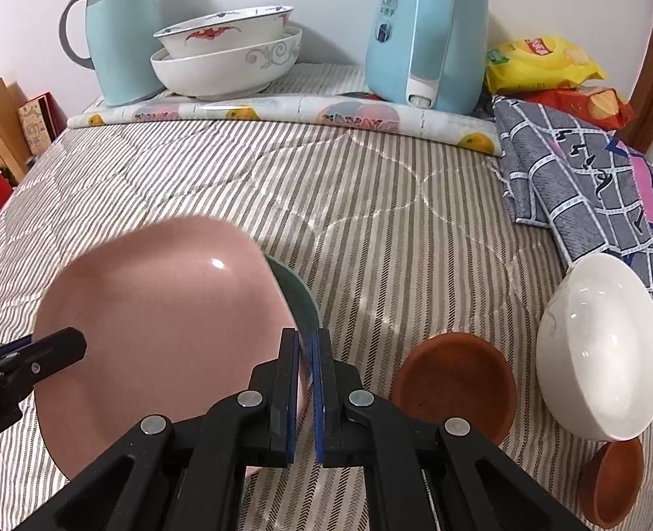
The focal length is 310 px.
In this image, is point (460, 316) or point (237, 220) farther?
point (237, 220)

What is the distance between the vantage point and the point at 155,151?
0.285 meters

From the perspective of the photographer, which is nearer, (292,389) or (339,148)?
(292,389)

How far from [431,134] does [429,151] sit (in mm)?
17

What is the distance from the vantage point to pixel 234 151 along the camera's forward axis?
0.277 m

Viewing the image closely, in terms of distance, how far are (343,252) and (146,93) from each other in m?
0.392

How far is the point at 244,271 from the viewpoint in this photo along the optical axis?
161 mm

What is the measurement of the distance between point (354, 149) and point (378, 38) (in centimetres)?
13.8

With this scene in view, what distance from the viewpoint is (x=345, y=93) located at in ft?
1.115

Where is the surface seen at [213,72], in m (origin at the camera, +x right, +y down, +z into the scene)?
(-0.114, -0.200, 0.259)

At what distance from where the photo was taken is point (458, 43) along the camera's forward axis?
22.9cm

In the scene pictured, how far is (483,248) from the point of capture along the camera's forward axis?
21.8 cm

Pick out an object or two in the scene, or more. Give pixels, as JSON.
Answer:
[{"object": "teal plate", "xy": [299, 303]}]

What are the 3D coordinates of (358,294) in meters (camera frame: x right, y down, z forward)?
(0.021, 0.019, 0.198)

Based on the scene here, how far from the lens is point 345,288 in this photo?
0.659 ft

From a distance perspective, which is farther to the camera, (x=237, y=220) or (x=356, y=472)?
(x=237, y=220)

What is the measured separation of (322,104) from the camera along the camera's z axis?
0.277m

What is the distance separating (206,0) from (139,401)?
0.525 m
